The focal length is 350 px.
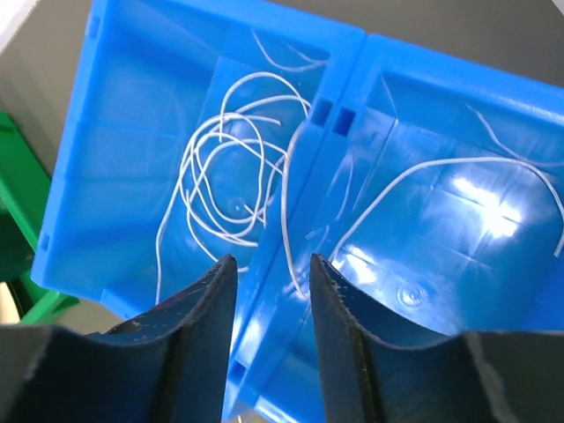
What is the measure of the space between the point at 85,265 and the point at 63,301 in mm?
118

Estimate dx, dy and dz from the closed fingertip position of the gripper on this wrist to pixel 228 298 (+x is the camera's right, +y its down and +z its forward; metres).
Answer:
(-0.015, 0.009, -0.029)

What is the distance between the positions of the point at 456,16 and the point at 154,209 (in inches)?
10.37

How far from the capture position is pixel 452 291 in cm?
23.6

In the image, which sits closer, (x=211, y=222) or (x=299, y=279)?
(x=299, y=279)

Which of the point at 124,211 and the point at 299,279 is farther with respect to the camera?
the point at 124,211

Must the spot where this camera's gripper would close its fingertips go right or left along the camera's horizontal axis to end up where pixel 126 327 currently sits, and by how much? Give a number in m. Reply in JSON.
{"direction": "left", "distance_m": 0.030}

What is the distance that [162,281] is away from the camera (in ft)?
1.031

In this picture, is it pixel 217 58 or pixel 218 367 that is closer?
pixel 218 367

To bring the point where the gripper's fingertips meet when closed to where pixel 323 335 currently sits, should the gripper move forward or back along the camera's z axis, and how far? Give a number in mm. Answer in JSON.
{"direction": "back", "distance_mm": 42}

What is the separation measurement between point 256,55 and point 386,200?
13.5 centimetres

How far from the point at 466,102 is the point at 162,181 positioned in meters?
0.229

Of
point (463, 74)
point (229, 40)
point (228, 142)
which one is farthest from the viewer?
point (228, 142)

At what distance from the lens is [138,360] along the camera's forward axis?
0.046 meters

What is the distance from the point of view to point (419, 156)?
0.234 meters

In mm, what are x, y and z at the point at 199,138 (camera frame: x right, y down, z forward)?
(-70, -64, 293)

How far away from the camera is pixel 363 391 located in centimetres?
6.1

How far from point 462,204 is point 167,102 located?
0.717 ft

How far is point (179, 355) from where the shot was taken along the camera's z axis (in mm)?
63

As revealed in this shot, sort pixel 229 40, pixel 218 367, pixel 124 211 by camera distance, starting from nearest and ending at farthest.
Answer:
pixel 218 367 < pixel 229 40 < pixel 124 211

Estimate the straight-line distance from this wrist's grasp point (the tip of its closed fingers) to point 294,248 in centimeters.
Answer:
1.6

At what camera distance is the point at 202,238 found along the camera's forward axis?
304 millimetres

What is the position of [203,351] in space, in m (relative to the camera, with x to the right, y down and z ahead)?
(-0.019, 0.032, 0.081)

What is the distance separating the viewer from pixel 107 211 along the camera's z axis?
0.247 m

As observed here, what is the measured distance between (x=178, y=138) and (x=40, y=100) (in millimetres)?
206

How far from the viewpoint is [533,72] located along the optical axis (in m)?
0.211

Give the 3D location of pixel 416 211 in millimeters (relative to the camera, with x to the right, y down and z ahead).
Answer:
(94, -2, 240)
